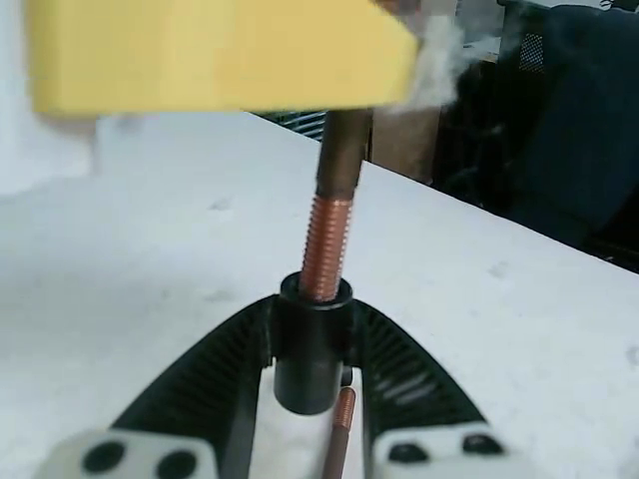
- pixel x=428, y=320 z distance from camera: 30.6 cm
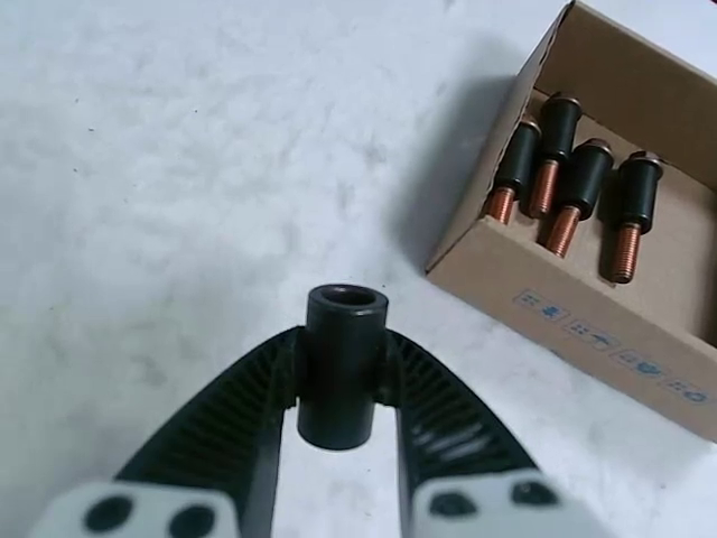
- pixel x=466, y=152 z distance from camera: 25.9 cm
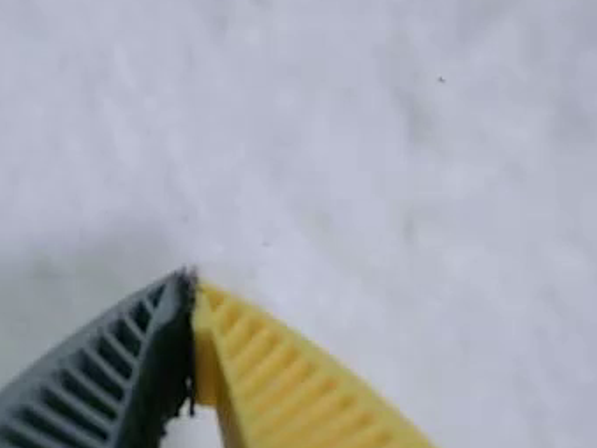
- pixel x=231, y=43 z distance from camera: 13.4 cm
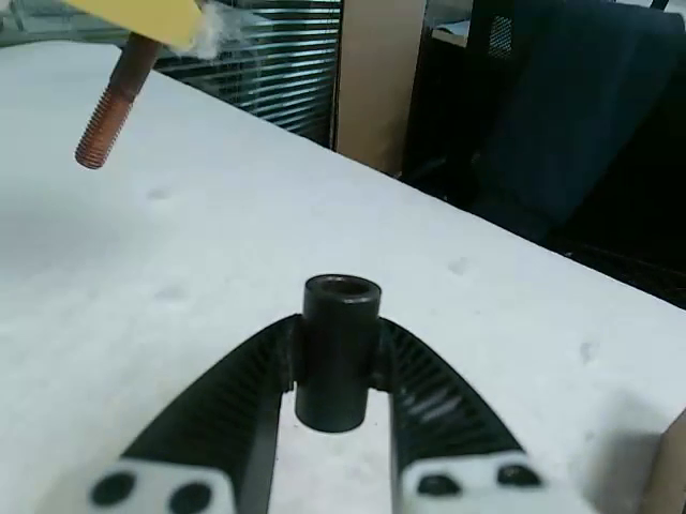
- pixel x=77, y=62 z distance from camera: 58.0 cm
